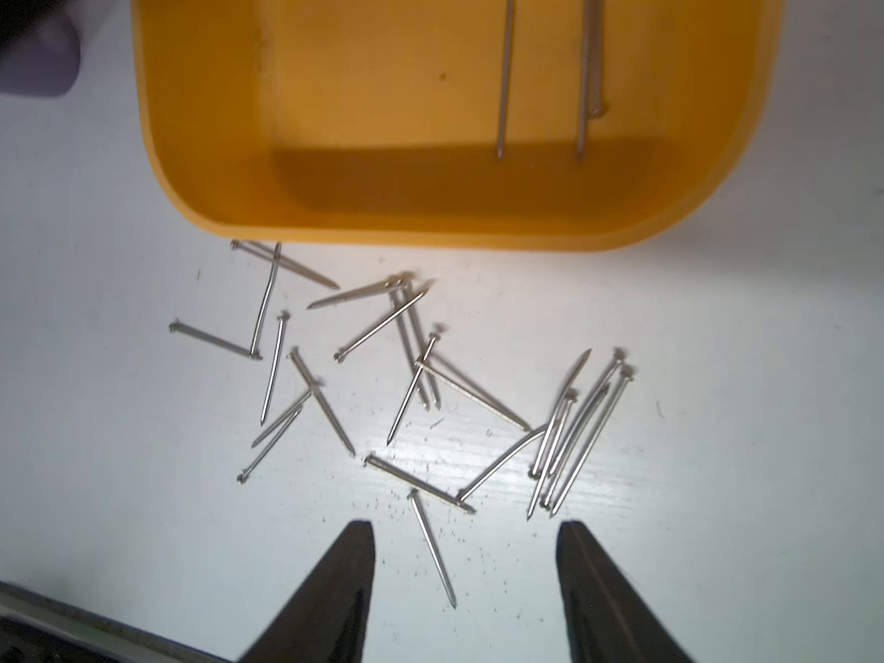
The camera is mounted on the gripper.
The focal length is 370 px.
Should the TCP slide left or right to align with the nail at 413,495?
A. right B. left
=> B
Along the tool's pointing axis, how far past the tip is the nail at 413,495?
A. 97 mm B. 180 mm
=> A
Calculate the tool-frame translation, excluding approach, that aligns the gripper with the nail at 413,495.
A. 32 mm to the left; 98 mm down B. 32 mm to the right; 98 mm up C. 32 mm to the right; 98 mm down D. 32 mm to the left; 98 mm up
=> A
